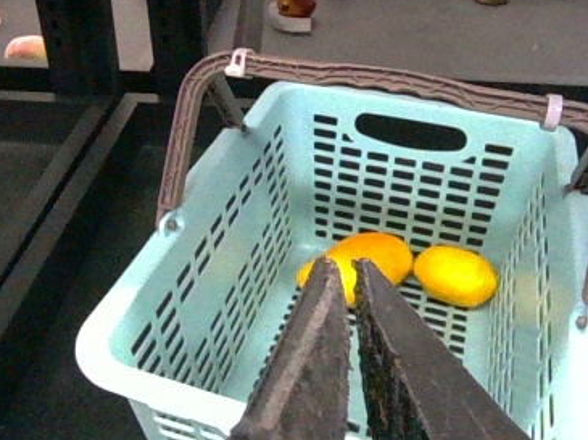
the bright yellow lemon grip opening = 2 in
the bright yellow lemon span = 3 in
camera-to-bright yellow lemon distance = 24 in
